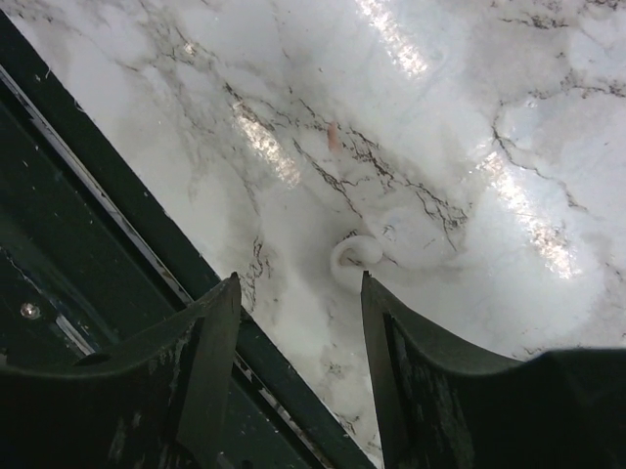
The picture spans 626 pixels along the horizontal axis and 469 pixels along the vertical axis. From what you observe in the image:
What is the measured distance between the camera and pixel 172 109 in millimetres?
184

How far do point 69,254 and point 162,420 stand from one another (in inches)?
7.07

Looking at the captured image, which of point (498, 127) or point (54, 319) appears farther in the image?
point (54, 319)

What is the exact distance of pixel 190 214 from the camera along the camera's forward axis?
0.645 ft

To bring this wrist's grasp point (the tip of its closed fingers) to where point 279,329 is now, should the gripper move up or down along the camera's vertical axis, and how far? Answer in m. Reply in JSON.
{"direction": "down", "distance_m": 0.030}

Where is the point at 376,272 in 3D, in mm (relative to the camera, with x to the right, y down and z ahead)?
(29, 17, 188)

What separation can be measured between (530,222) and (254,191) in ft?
0.417

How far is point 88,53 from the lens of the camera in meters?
0.184

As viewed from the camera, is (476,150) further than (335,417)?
No

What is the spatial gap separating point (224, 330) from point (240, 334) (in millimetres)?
97

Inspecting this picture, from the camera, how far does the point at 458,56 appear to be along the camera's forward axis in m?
0.157

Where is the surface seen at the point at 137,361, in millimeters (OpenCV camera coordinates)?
(-34, 24, 74)

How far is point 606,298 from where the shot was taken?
172mm

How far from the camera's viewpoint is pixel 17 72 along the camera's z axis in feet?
0.637

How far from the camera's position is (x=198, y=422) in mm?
97

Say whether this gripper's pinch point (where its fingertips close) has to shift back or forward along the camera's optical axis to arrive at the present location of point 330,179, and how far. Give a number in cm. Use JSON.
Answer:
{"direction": "forward", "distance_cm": 3.0}

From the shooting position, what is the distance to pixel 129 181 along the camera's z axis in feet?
0.654

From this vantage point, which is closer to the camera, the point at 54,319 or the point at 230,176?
the point at 230,176

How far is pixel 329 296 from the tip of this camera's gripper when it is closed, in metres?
0.049

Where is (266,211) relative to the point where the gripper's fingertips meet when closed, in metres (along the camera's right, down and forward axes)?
(-0.018, -0.032, 0.040)

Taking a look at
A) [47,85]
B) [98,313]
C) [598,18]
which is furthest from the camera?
[98,313]

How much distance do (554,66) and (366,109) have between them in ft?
0.250

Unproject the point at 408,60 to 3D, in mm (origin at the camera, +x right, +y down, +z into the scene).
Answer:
(39, -74, 161)

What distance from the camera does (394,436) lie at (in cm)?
9.0

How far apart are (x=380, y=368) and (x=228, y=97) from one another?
13.7 cm

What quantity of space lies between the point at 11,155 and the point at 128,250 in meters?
0.081

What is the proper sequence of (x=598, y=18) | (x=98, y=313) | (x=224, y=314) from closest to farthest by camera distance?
(x=224, y=314) → (x=598, y=18) → (x=98, y=313)
